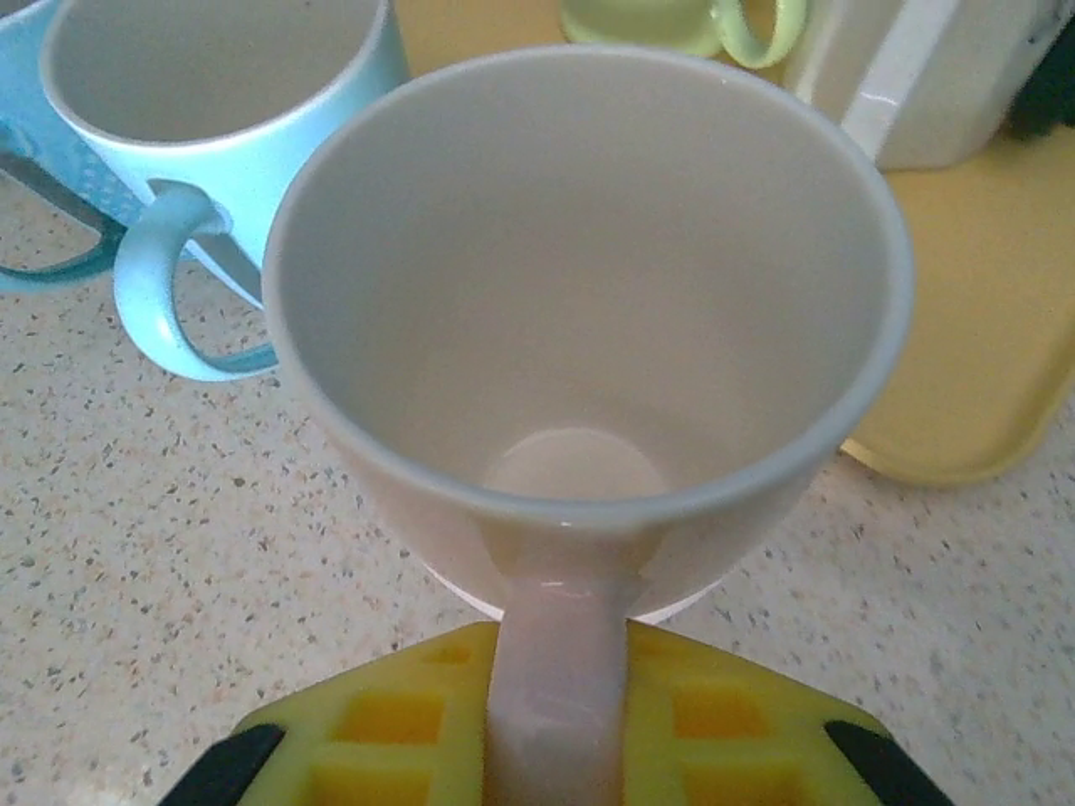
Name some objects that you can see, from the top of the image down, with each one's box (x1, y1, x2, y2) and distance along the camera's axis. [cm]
1. yellow tray: [396, 0, 1075, 485], 21.3 cm
2. white plastic container: [784, 0, 1075, 170], 21.2 cm

